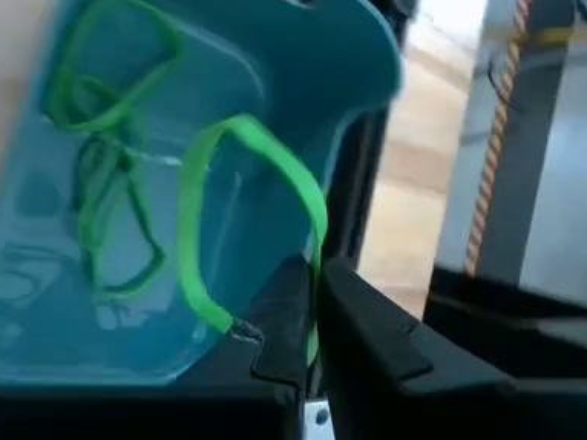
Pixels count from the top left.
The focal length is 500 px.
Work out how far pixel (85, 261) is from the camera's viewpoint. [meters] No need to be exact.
0.22 meters

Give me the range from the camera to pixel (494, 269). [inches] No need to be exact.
88 inches

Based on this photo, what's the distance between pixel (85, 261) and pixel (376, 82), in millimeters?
155 millimeters

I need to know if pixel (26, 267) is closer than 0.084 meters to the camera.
No

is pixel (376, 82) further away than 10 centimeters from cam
Yes

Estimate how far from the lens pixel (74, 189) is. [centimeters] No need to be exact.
21 centimeters

